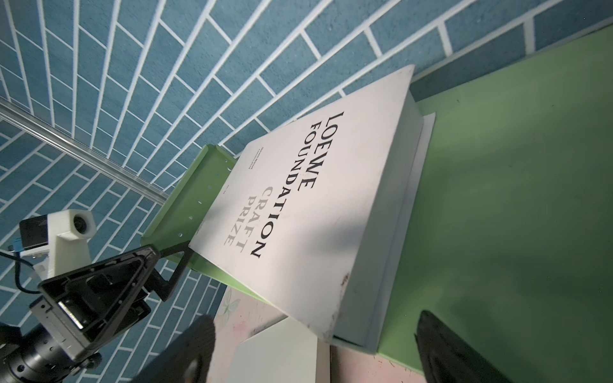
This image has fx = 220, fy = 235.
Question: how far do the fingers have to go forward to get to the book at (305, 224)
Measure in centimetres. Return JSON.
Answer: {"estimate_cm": 7.1}

